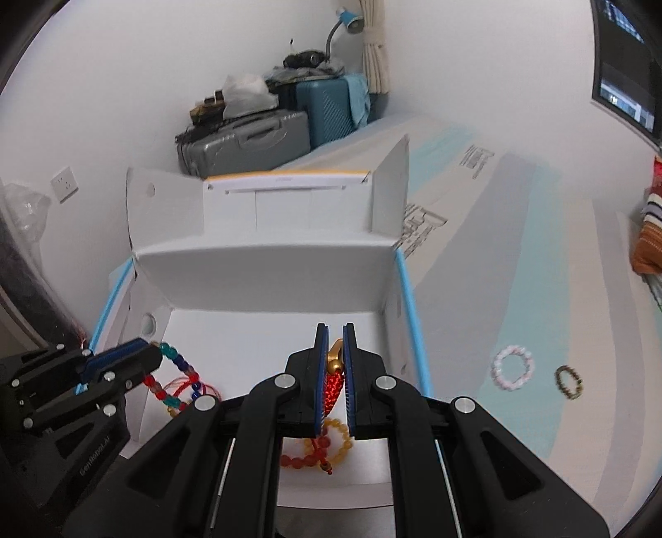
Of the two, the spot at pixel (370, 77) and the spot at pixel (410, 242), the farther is the spot at pixel (370, 77).
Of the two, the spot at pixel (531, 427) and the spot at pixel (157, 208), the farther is the spot at pixel (157, 208).
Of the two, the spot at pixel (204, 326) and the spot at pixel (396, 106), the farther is the spot at pixel (396, 106).
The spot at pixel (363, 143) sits 79.5 cm from the camera.
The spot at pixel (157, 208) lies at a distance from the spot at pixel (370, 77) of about 105.5 cm.
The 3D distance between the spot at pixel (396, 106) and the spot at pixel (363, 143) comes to 51.7 cm.
